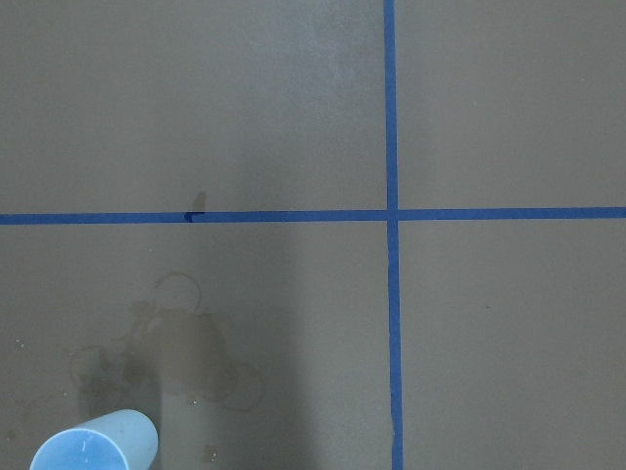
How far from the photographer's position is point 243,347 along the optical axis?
409 millimetres

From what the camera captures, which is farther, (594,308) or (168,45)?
(168,45)

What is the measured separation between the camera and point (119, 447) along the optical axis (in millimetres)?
327

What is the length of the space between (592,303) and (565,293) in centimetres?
2.4

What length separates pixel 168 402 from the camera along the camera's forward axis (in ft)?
1.34

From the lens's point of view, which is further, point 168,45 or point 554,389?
point 168,45

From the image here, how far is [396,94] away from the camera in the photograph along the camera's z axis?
419 mm

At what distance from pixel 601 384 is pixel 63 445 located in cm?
45.1

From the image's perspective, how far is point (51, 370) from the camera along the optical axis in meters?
0.42

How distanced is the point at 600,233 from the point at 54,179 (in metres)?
0.51

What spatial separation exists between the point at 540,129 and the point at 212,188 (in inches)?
12.03

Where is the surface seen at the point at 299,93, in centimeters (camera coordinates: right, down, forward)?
(-1.3, -13.2, 42.3)

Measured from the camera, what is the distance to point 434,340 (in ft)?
1.32

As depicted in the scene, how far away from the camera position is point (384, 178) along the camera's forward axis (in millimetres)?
414

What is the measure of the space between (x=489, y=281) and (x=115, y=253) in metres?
0.34

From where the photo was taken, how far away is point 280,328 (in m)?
0.41

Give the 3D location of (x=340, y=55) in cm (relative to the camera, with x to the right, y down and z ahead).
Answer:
(2.6, -16.8, 42.3)

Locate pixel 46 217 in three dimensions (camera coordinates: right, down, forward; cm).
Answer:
(-25.2, -1.7, 42.6)

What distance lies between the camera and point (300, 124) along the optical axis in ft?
1.38

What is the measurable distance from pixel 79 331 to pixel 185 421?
5.05 inches
